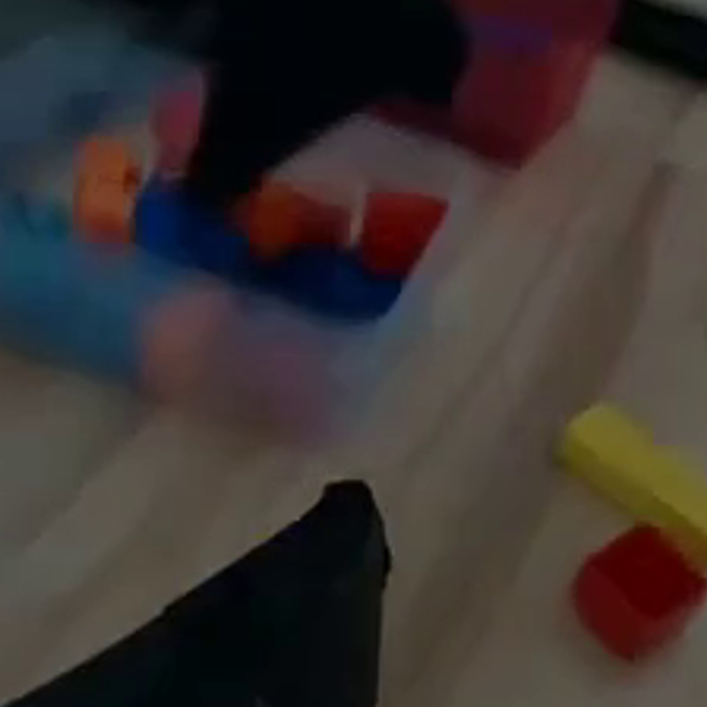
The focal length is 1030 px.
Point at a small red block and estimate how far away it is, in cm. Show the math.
Pixel: (639, 588)
Edge pixels: (596, 552), (676, 632)
Span in the image = √((676 - 596)² + (632 - 552)²) = 113 px
Real span ≈ 3.6 cm
Distance from the camera = focal length × real span / span in the image = 1030 × 3.6 / 113 = 32.8 cm
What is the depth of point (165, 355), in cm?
35.4
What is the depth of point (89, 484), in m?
0.339
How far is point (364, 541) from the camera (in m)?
0.092
